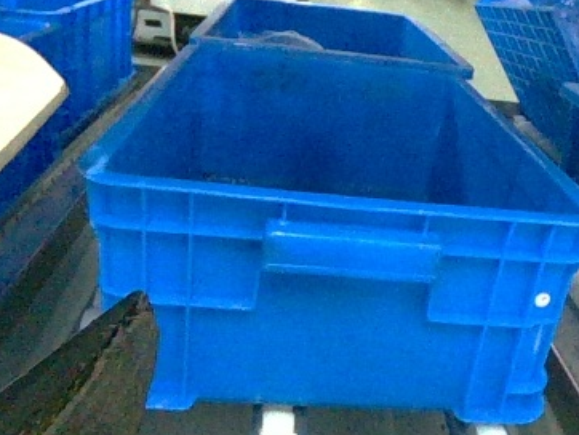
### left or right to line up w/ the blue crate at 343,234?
left

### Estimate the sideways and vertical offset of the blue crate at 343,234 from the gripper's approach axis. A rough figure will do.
2 centimeters left / 14 centimeters down

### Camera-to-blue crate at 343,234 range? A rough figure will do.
36 centimeters

